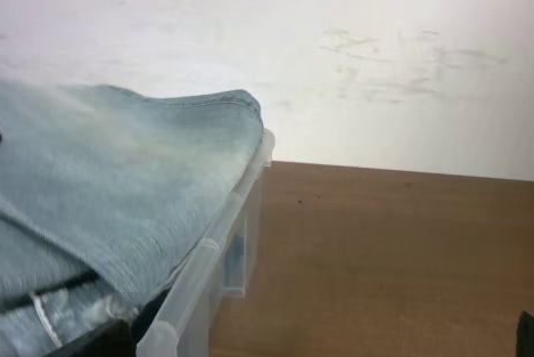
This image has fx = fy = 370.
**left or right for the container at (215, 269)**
Left

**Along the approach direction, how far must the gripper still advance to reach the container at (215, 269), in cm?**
8.6 cm

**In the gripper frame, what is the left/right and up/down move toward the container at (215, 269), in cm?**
Left 4.8 cm / down 3.8 cm

